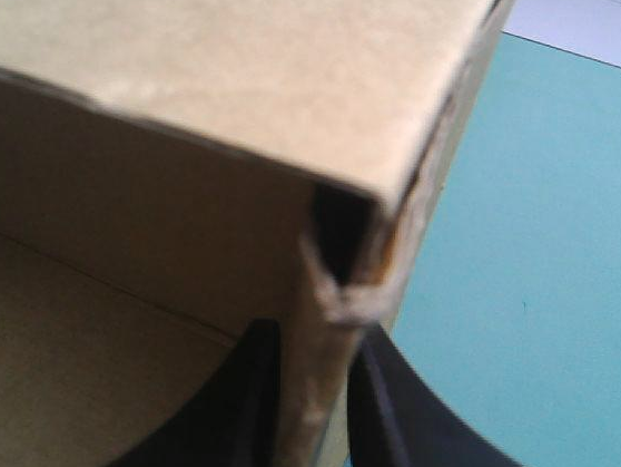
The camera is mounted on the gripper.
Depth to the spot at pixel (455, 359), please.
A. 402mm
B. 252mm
B. 252mm
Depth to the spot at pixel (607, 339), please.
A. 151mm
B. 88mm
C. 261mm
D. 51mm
C. 261mm
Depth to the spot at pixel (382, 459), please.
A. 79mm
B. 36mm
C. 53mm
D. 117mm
A. 79mm
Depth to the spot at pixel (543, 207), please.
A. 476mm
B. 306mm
B. 306mm
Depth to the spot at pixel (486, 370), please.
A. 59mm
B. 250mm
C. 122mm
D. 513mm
B. 250mm
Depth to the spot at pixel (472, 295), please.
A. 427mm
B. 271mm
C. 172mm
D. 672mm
B. 271mm
